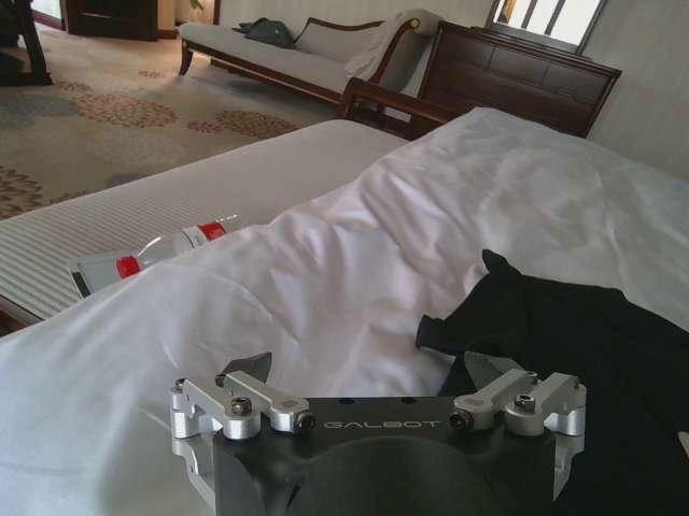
Q: distance between the point at column 224, row 26 and the point at column 574, row 292, in m?
4.12 metres.
Determine whether the point at column 528, row 418 or the point at column 110, row 101 is closer to the camera.
The point at column 528, row 418.
Would you say the point at column 444, row 103 or the point at column 574, row 292 is farther from the camera?
The point at column 444, row 103.
Estimate how far from the lens the point at column 224, row 26 is. (in m)
3.74 metres.
